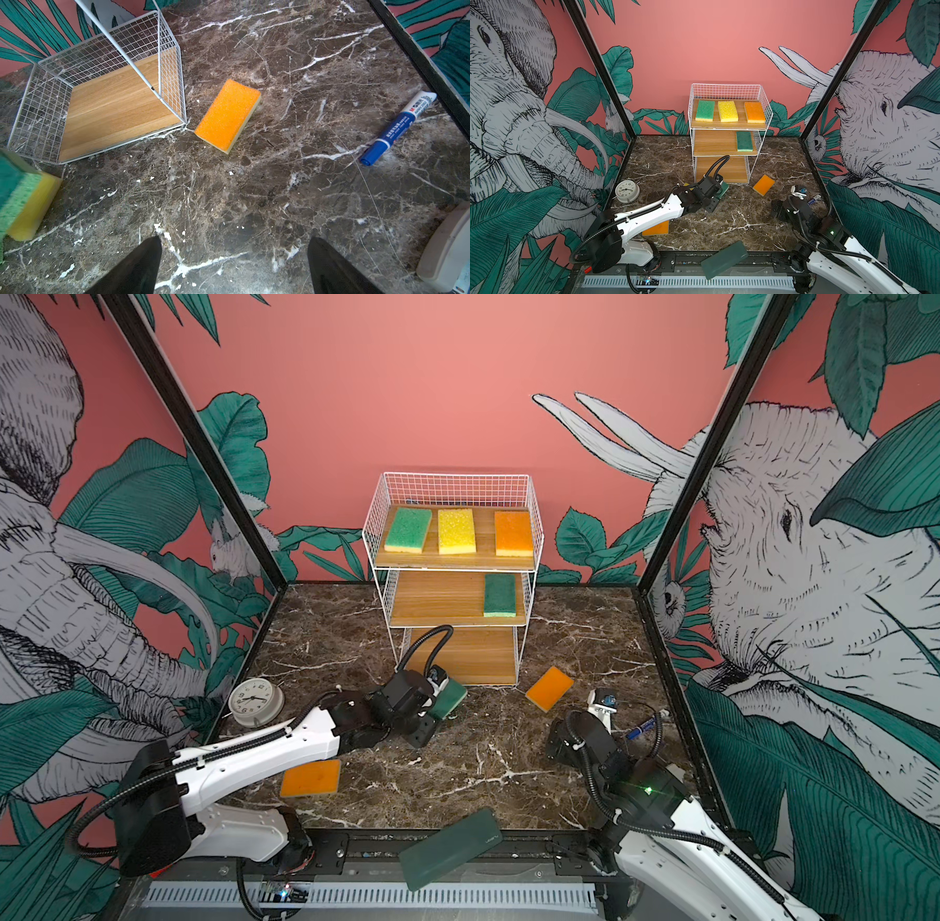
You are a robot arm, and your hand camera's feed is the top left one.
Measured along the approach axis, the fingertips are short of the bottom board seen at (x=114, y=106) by 0.308 m.
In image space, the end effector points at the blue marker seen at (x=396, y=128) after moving up.
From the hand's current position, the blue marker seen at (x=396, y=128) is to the right.
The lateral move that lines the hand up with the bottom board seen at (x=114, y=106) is 0.257 m left.
